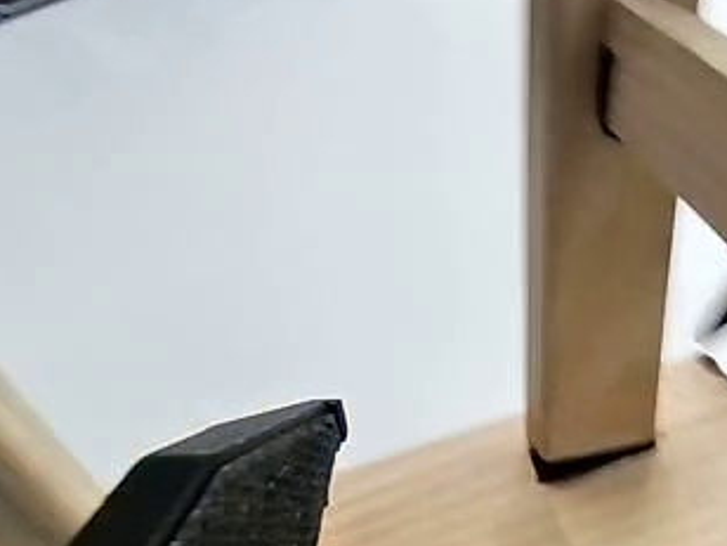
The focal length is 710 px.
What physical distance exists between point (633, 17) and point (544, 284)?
0.066 metres

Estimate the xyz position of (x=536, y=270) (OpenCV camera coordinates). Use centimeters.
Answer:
(4.4, -0.1, 17.9)

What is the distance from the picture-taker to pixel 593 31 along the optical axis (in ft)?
0.498

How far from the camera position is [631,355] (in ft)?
0.610

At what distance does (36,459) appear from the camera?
0.137 metres

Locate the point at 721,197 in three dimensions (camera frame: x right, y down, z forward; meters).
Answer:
(0.061, -0.014, 0.116)

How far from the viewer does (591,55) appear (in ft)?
0.504

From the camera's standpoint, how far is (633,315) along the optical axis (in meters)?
0.181

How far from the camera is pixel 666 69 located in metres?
0.129

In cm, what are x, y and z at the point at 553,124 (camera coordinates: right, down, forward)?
(4.2, -3.3, 16.0)

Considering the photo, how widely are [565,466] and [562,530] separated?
0.022 meters

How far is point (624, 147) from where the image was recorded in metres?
0.162

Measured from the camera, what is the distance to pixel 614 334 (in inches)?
7.21

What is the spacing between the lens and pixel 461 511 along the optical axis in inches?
7.73

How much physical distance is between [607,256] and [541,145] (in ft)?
0.109
